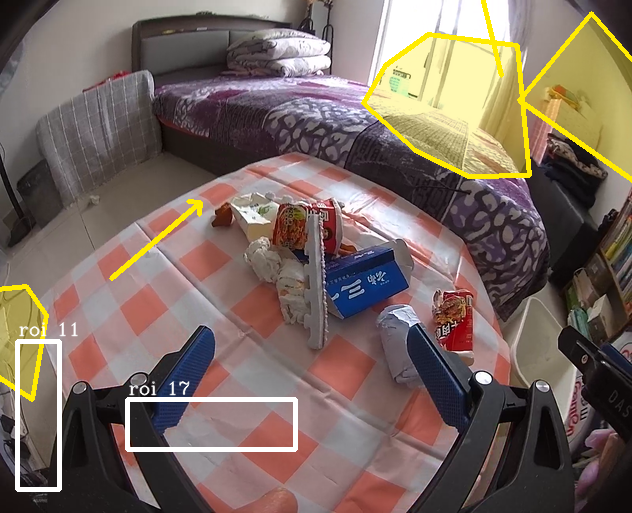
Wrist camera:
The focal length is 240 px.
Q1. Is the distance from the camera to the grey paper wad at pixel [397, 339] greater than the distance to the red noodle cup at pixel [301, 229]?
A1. no

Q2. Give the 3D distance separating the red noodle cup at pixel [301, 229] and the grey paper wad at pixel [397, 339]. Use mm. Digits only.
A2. 171

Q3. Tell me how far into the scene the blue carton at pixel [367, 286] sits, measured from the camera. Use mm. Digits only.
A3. 274

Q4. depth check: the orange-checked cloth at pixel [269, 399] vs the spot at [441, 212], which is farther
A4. spot at [441, 212]

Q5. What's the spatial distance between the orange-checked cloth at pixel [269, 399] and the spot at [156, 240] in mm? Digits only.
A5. 283

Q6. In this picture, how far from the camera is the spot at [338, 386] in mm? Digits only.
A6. 224

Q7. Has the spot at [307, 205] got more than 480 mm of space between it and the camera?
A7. no

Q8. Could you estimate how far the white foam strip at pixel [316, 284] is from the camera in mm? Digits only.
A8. 249

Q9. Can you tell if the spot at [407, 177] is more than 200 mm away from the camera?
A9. yes

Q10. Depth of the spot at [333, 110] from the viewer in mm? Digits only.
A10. 603

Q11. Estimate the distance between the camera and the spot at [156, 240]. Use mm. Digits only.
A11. 320

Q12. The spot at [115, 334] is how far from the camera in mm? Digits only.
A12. 215

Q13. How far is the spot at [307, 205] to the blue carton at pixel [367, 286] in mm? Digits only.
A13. 122

